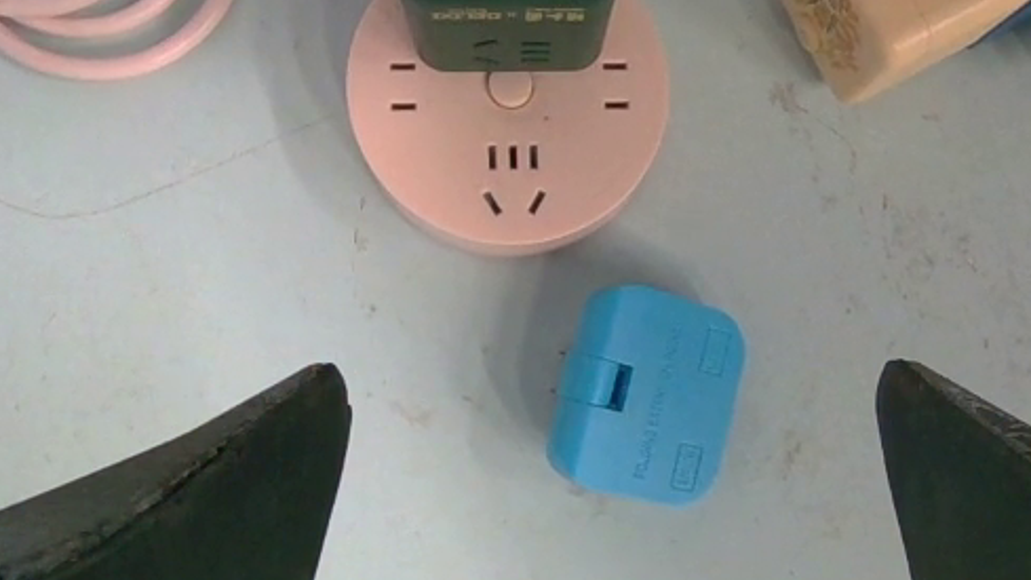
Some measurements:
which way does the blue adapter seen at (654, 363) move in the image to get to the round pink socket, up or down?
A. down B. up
B. up
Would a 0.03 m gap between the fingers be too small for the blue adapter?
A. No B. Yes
B. Yes
